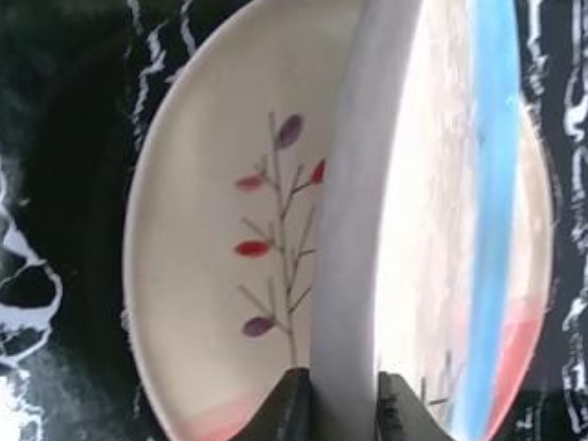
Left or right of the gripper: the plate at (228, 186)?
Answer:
Left.
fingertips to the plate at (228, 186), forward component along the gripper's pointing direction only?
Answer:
9.7 centimetres.
